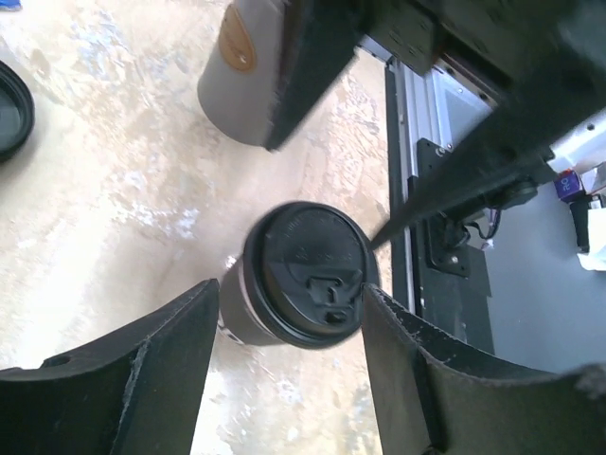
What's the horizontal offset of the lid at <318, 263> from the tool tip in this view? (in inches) right 0.5 in
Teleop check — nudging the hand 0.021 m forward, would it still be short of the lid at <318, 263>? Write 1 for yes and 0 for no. 1
